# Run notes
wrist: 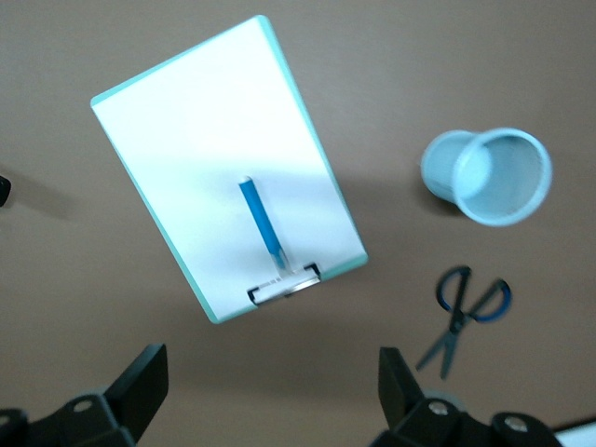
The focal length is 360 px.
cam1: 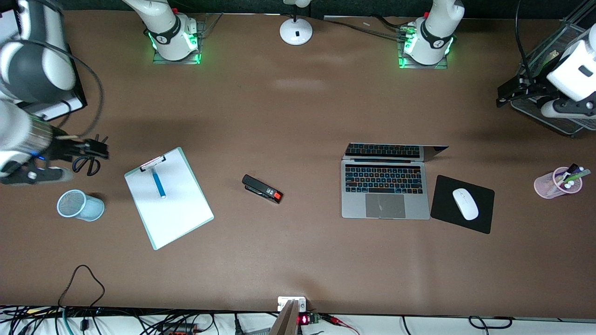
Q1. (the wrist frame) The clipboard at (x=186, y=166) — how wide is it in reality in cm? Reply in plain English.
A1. Around 22.2 centimeters across.

